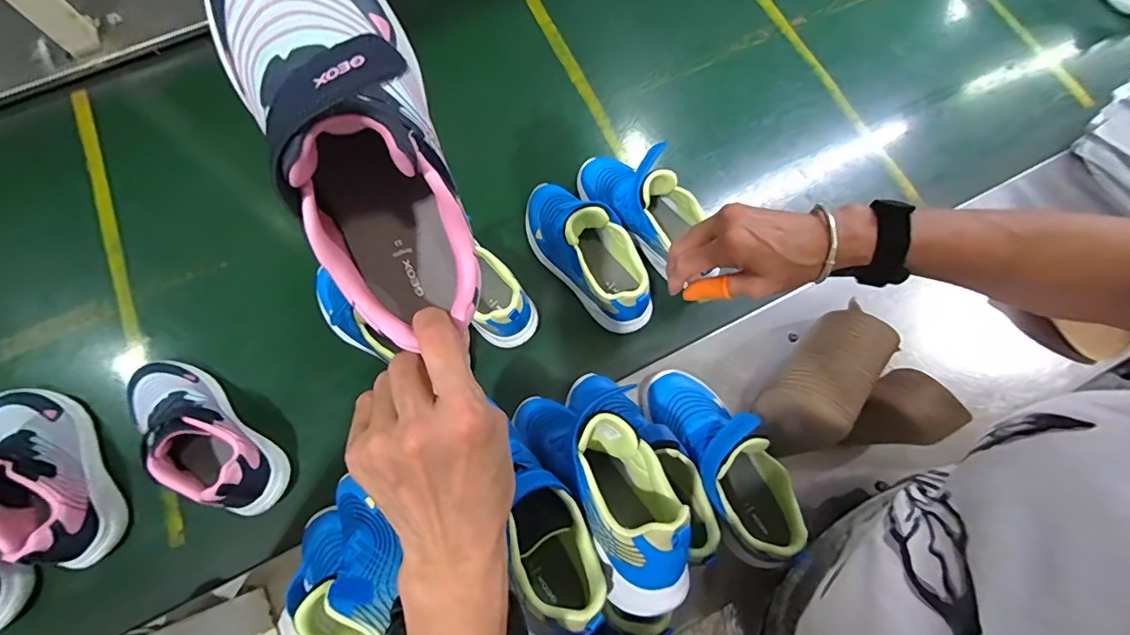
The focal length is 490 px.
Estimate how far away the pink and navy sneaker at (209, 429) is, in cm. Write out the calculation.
Edge pixels: (133, 373), (264, 512)
Physical span parallel to the image plane: about 21.5 cm
Span in the image = sqrt((264 - 133)^2 + (512 - 373)^2) = 191 px
Depth = focal length * physical span / span in the image = 490 * 21.5 / 191 = 55.2 cm
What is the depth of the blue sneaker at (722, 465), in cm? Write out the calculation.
Edge pixels: (669, 369), (788, 564)
Physical span parallel to the image plane: about 23.4 cm
Span in the image = sqrt((788 - 669)^2 + (564 - 369)^2) = 228 px
Depth = focal length * physical span / span in the image = 490 * 23.4 / 228 = 50.3 cm
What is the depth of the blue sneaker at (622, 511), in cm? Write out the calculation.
Edge pixels: (597, 374), (664, 616)
Physical span parallel to the image plane: about 23.1 cm
Span in the image = sqrt((664 - 597)^2 + (616 - 374)^2) = 251 px
Depth = focal length * physical span / span in the image = 490 * 23.1 / 251 = 45.1 cm
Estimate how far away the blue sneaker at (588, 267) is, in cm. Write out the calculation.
Edge pixels: (533, 190), (651, 317)
Physical span parallel to the image plane: about 21.6 cm
Span in the image = sqrt((651 - 533)^2 + (317 - 190)^2) = 173 px
Depth = focal length * physical span / span in the image = 490 * 21.6 / 173 = 61.2 cm
